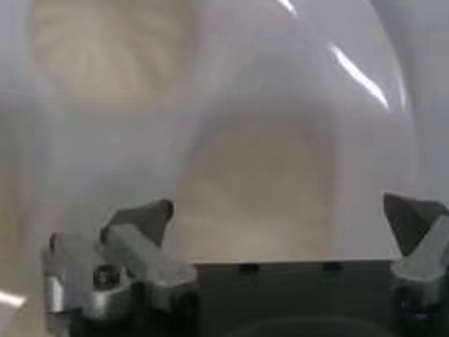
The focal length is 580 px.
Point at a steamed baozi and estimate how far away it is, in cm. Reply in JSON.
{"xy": [117, 29], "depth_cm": 26.6}
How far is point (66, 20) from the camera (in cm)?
26.4
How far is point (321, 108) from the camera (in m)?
0.311
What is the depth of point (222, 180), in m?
0.302
